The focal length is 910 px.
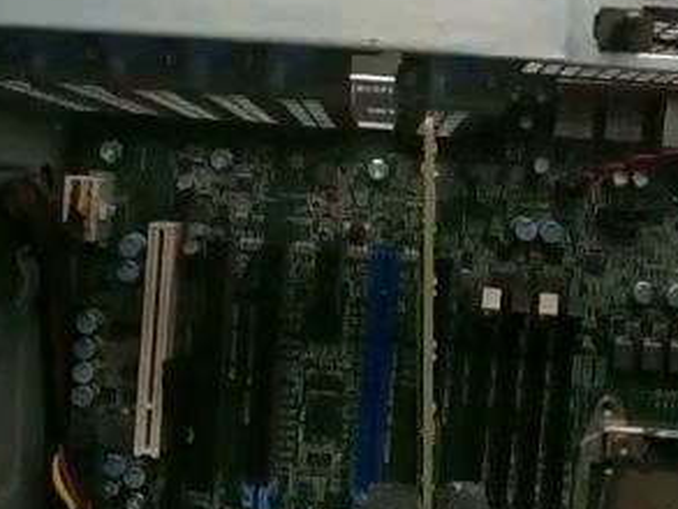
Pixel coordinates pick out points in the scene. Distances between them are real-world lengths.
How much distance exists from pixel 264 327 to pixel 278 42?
170mm

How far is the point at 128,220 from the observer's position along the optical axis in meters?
0.348

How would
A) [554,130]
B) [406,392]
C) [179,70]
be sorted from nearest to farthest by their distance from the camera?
[179,70] → [554,130] → [406,392]

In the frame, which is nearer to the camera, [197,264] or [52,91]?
[52,91]

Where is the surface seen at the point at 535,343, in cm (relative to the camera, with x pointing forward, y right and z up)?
(34.1, 7.4, -3.3)

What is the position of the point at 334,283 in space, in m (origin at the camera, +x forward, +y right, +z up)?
(0.343, -0.001, -0.011)

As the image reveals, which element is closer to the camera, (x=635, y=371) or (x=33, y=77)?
(x=33, y=77)

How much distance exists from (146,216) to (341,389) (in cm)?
9.9

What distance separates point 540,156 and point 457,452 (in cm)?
11.6

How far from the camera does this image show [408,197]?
0.343m

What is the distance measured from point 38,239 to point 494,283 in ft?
0.532

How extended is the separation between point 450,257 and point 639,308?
0.074m

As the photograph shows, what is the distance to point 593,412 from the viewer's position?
342 mm

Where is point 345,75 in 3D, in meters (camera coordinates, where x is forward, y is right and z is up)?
(0.228, 0.002, 0.045)

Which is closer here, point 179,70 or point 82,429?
point 179,70

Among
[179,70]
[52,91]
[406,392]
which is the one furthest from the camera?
[406,392]

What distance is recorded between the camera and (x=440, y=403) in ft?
1.133

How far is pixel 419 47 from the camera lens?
19.0 centimetres

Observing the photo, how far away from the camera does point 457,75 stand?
22.4cm

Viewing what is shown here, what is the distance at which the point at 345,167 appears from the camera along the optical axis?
13.54 inches

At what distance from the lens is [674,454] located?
33.9 cm

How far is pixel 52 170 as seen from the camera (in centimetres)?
33.3

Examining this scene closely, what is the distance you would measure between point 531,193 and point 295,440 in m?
0.130
